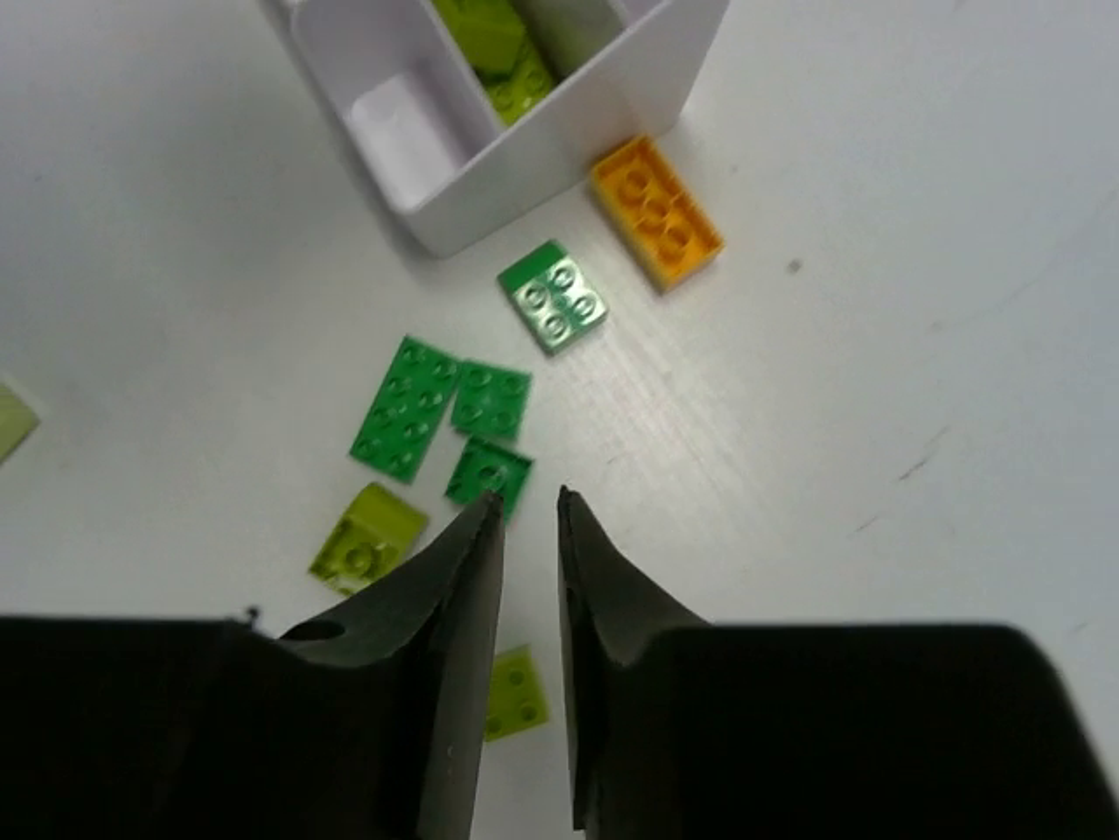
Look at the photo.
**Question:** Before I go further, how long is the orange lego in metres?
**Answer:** 0.067 metres.

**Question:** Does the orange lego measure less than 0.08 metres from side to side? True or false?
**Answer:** True.

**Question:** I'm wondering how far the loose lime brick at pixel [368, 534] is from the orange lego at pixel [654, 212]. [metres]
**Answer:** 0.199 metres.

